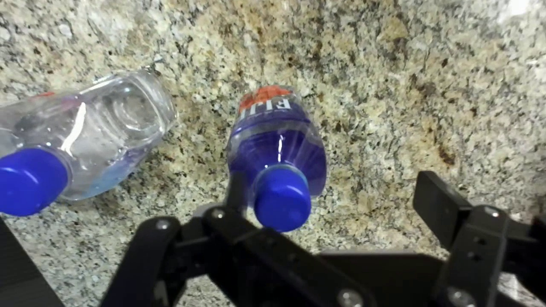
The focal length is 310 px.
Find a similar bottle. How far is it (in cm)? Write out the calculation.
Location: (80, 134)
Edges: (67, 91), (98, 194)
Span in pixels = sqrt((98 - 67)**2 + (194 - 91)**2) = 108 px
Real span ~ 6.7 cm
Depth = focal length * real span / span in pixels = 310 * 6.7 / 108 = 19.2 cm
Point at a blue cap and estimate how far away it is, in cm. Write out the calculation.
Location: (33, 171)
Edges: (33, 148), (33, 213)
Span in pixels = 213 - 148 = 65 px
Real span ~ 3.2 cm
Depth = focal length * real span / span in pixels = 310 * 3.2 / 65 = 15.3 cm
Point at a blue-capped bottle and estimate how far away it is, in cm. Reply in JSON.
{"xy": [275, 146], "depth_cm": 18.1}
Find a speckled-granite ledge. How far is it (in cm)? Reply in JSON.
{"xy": [416, 73], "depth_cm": 31.3}
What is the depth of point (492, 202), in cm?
37.3
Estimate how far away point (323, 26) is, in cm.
29.4
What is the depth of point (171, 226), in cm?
10.9
